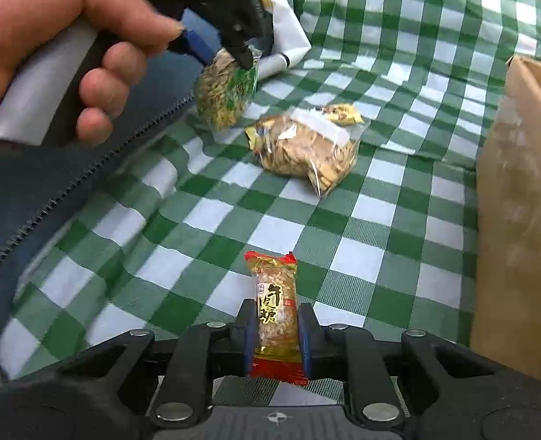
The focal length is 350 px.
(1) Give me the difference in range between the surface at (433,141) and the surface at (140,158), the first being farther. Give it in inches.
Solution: 2.5
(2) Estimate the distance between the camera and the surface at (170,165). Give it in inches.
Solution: 11.3
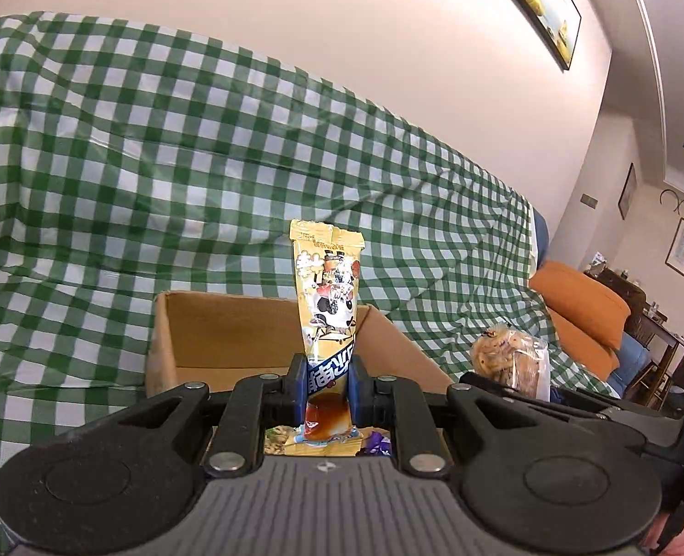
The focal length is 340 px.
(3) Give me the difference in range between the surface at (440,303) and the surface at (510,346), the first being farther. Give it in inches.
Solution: 25.7
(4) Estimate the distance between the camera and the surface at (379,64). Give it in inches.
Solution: 30.1
